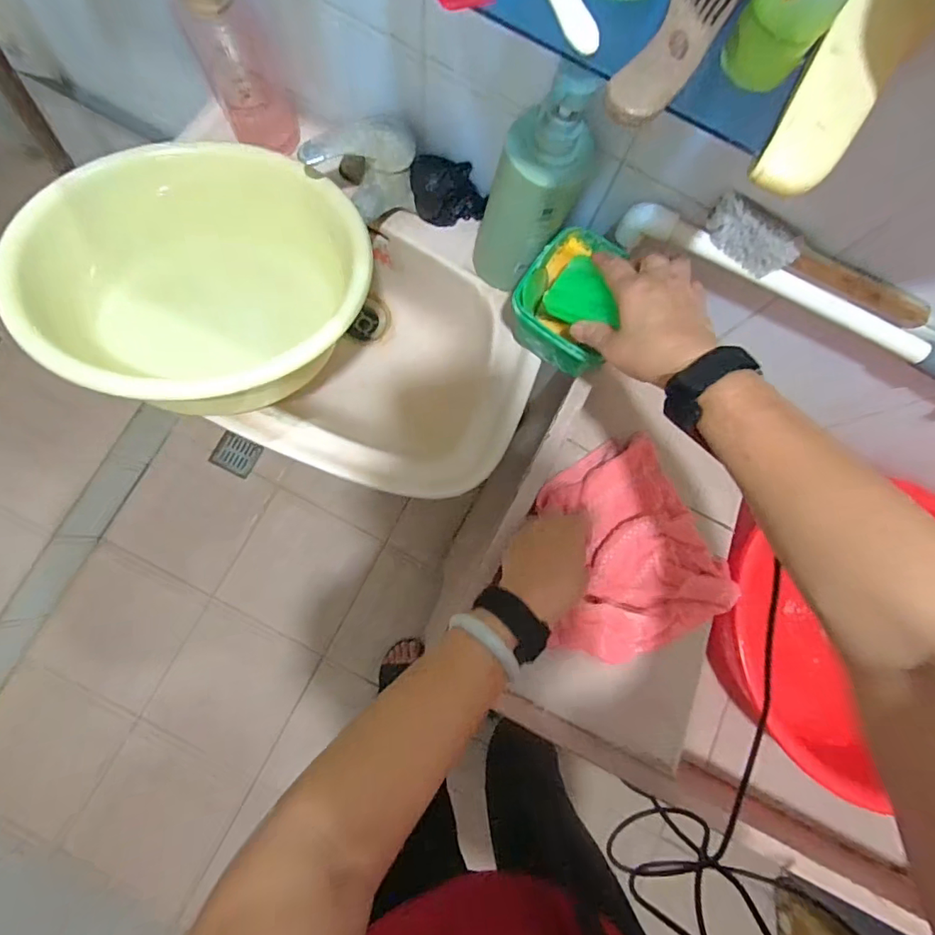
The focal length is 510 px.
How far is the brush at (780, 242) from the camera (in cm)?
43.9
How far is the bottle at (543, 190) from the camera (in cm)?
47.5
